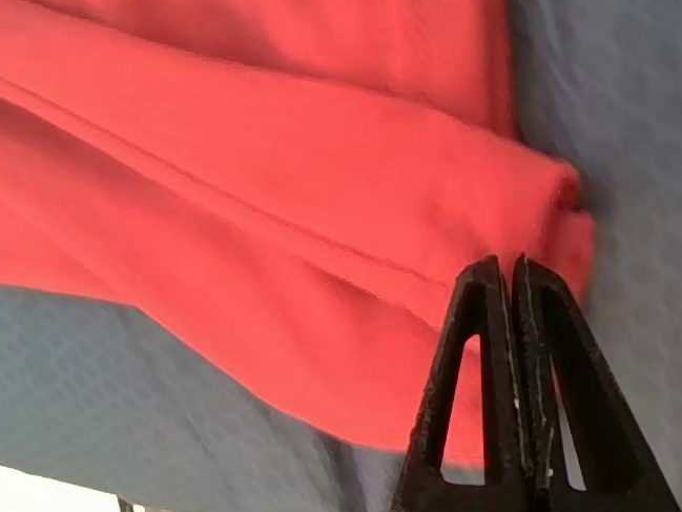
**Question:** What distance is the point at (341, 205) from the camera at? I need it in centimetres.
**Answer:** The range from the camera to the point at (341, 205) is 13.7 cm.

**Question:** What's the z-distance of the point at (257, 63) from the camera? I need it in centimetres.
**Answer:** The point at (257, 63) sits 15.1 cm from the camera.

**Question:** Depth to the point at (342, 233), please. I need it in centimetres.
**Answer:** The point at (342, 233) lies at roughly 13.9 cm from the camera.

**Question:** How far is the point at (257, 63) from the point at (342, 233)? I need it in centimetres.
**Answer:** The point at (257, 63) and the point at (342, 233) are 4.2 cm apart.

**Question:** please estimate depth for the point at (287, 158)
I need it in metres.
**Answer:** From the viewpoint of this photo, the point at (287, 158) is 0.142 m away.

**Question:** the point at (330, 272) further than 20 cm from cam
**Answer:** nope

